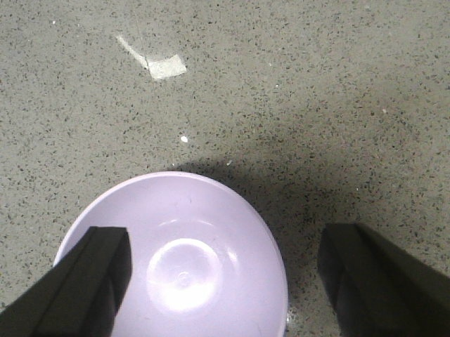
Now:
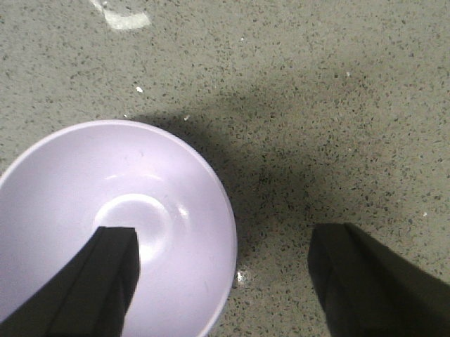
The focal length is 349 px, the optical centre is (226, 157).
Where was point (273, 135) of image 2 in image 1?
[314, 175]
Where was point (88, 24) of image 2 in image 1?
[137, 84]
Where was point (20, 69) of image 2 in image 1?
[80, 128]
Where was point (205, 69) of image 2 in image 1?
[244, 116]
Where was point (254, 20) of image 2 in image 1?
[287, 68]
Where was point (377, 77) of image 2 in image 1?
[414, 112]
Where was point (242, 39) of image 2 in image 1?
[276, 86]
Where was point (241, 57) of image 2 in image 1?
[277, 103]
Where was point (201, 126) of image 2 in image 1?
[243, 169]
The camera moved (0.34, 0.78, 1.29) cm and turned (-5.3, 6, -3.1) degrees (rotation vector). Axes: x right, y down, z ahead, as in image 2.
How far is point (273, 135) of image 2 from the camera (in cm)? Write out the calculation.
Match in image 1: (314, 175)
Lens distortion: small
Corrected for the turn = (314, 175) rotated by (5.3, -6, 3.1) degrees = (276, 146)
Parallax in y = 146 - 135 = 11 px
Pixels from centre = 146 - 157 = -11 px
Depth = (focal length · move down - pixels from centre · move ahead) / parallax = (349 · 0.78 - (-11) · 1.29) / 11 = (272.22 - (-14.19)) / 11 = 286.41 / 11 = 26.0 cm
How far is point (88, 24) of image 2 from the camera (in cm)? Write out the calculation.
Match in image 1: (137, 84)
Lens distortion: small
Corrected for the turn = (137, 84) rotated by (5.3, -6, 3.1) degrees = (99, 40)
Parallax in y = 40 - 24 = 16 px
Pixels from centre = 40 - 157 = -117 px
Depth = (focal length · move down - pixels from centre · move ahead) / parallax = (349 · 0.78 - (-117) · 1.29) / 16 = (272.22 - (-150.93)) / 16 = 423.15 / 16 = 26.4 cm
